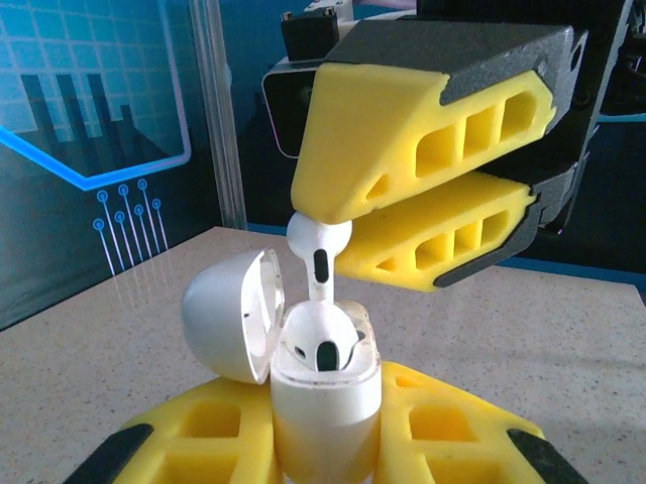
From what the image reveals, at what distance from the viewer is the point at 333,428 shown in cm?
6.2

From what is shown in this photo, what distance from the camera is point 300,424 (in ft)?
0.20

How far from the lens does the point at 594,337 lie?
1.344ft

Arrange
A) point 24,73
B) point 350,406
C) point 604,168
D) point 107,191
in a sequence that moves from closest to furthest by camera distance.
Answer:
point 350,406 → point 24,73 → point 604,168 → point 107,191

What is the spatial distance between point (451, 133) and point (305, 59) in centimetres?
10.6

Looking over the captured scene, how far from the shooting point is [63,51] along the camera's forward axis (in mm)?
519

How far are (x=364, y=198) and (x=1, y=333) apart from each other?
0.58 m

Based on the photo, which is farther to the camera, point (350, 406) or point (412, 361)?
point (412, 361)

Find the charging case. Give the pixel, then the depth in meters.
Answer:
(324,398), 0.061 meters

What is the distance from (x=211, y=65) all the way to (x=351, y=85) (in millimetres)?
720

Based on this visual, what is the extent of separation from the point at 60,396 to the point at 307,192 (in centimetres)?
41.1

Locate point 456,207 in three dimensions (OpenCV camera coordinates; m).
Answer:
(0.036, -0.009, 0.106)

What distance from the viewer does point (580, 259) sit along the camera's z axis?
22.71 inches

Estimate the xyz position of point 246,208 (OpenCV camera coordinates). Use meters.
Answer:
(-0.162, -0.071, 0.835)

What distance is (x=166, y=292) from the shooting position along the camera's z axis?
0.56 metres

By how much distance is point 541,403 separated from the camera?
1.093ft

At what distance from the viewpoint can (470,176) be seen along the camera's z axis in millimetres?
116

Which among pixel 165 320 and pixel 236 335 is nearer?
pixel 236 335
